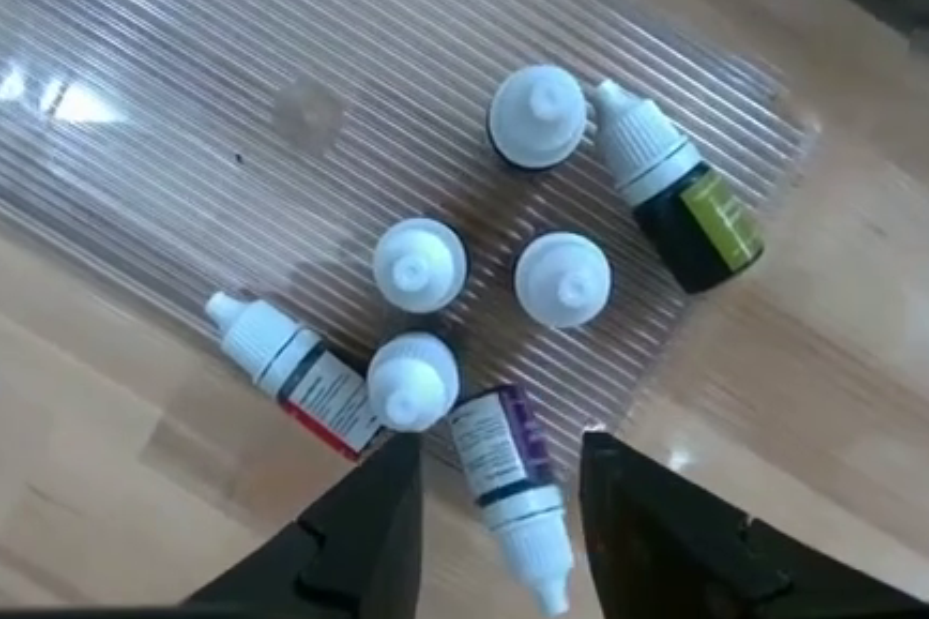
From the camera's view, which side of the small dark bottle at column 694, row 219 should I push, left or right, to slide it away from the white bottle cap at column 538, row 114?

left

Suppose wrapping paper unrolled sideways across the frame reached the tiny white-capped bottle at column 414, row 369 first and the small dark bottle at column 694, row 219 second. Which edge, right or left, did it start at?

left

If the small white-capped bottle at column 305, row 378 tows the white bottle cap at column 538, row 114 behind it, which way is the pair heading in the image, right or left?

left

